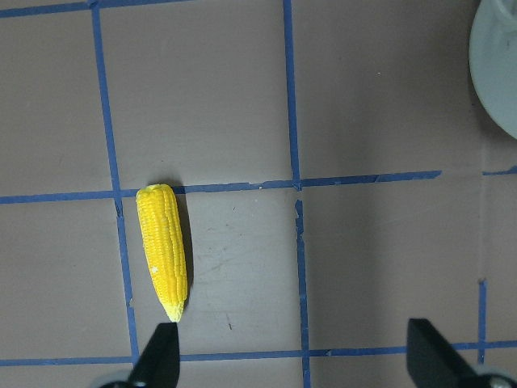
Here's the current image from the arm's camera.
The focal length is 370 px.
Is the corn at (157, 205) to the gripper's left or to its right?
left
How much does the wrist need to advance for the fingertips to be even with the corn? I need it in centimeters. Just the number.
30.7
